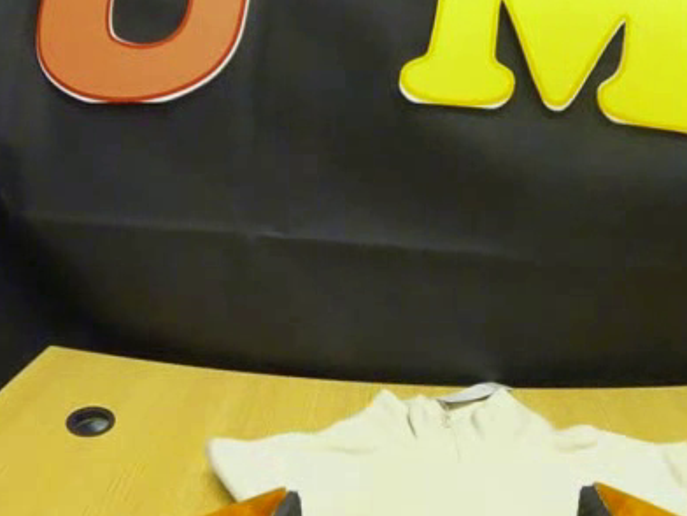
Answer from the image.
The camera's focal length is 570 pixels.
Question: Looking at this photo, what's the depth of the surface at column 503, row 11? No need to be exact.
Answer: 49 cm.

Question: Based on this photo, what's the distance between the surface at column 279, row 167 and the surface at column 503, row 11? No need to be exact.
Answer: 29 cm.

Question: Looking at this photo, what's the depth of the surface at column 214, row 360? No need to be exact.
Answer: 66 cm.

